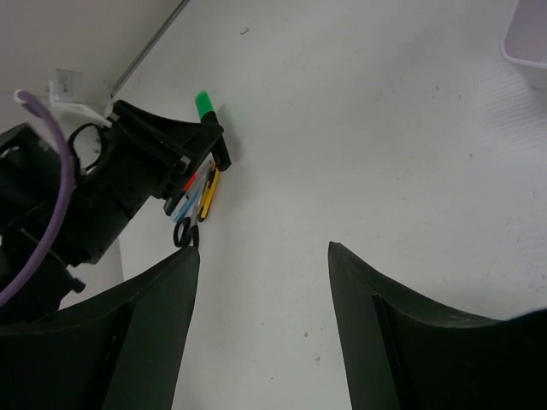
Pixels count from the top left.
Relative to the container at (530, 43), is steering to the left a move away from or toward it?
Answer: away from
If a pan meant to centre the container at (530, 43) went the right way but far too far, which edge of the view would the container at (530, 43) drift toward, left or right?
Answer: left
